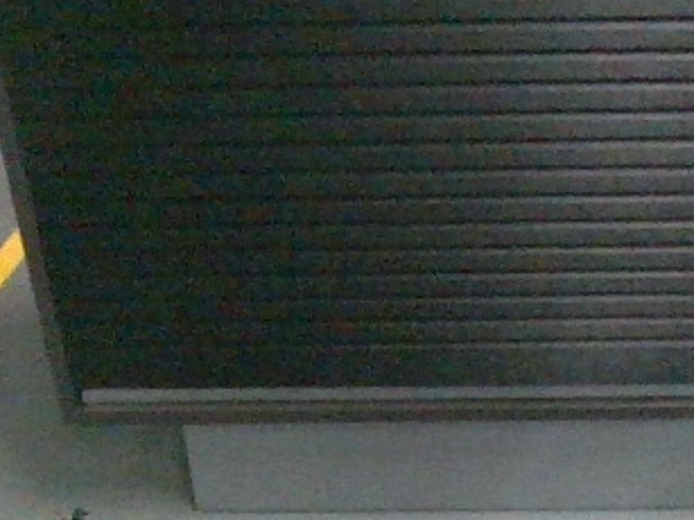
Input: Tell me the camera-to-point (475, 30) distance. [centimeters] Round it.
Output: 68 centimetres
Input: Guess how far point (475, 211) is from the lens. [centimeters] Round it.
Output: 73 centimetres
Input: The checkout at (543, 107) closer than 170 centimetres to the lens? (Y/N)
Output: Y
